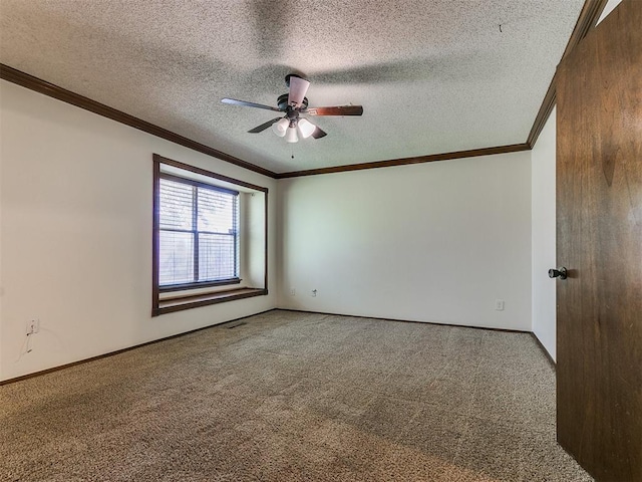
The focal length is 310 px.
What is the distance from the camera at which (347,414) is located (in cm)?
195

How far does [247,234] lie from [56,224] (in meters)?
2.89

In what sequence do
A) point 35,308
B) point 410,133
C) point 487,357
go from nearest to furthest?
1. point 35,308
2. point 487,357
3. point 410,133

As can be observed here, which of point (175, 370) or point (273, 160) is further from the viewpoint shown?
point (273, 160)

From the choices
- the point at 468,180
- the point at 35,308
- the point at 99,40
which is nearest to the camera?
the point at 99,40

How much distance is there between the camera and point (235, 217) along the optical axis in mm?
5238

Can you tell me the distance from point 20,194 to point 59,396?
1547 mm

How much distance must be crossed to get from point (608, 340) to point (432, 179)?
3366 mm

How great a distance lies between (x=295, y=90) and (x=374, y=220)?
107 inches

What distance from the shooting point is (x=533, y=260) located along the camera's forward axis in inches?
148

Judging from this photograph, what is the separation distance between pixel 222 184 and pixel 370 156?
2.22 m

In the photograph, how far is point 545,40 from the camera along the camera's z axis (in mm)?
1972

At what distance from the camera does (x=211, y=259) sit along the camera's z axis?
479 cm

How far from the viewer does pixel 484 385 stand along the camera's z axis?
2.37m

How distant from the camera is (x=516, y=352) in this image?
10.2ft

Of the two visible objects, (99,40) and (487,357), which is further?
(487,357)

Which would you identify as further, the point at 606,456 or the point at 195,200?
the point at 195,200

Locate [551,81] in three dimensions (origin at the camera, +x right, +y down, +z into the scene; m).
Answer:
(1.79, -1.23, 2.44)

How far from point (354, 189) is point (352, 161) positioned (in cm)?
44

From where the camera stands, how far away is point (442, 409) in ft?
6.57

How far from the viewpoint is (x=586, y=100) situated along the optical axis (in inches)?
57.4

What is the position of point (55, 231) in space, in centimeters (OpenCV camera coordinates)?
(-222, -8, 264)

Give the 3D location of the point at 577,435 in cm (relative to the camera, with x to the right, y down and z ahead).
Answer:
(120, 91, 148)
